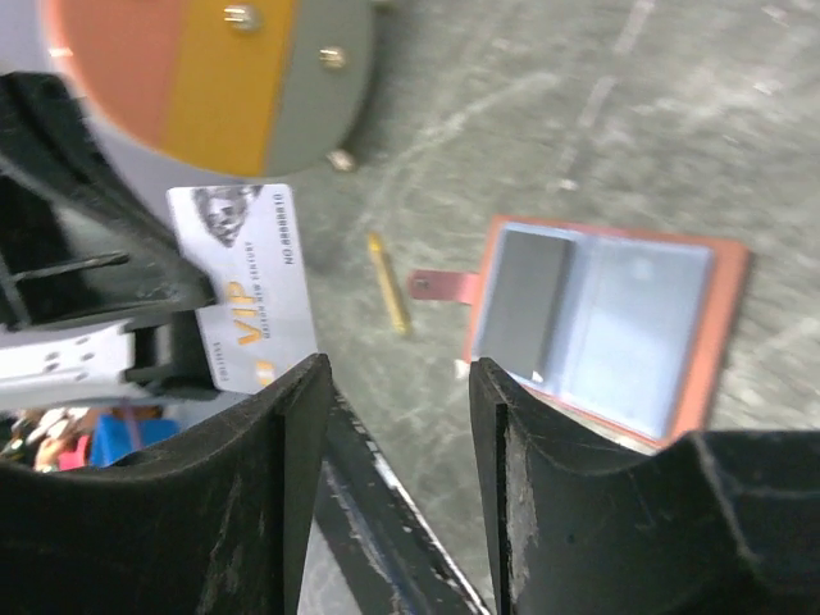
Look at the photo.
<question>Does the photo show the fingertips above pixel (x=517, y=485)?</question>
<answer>Yes.</answer>
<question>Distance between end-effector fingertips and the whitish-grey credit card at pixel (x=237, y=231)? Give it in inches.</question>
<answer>3.2 in.</answer>
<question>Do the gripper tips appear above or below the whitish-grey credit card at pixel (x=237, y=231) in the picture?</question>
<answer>Below.</answer>
